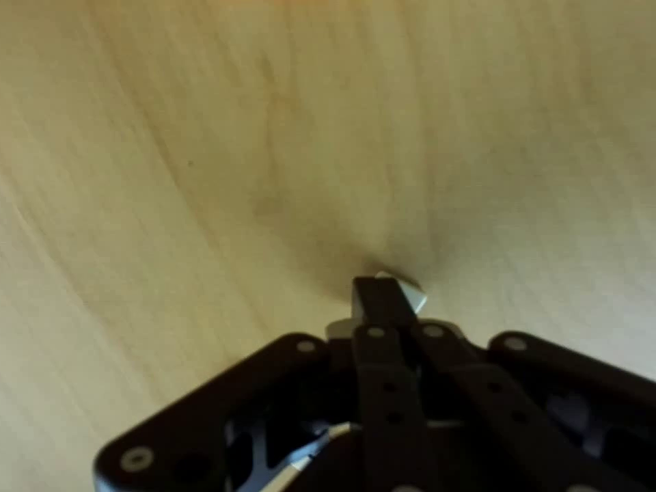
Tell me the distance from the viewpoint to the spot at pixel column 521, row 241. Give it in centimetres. 17.1 cm
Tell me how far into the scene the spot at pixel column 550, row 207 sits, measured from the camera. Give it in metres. 0.166 m
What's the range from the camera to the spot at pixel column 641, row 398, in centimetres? 10.5 cm
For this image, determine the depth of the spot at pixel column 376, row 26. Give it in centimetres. 14.3 cm
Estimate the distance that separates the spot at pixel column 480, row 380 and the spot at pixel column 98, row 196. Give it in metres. 0.128 m
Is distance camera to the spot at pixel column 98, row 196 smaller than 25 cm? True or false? True
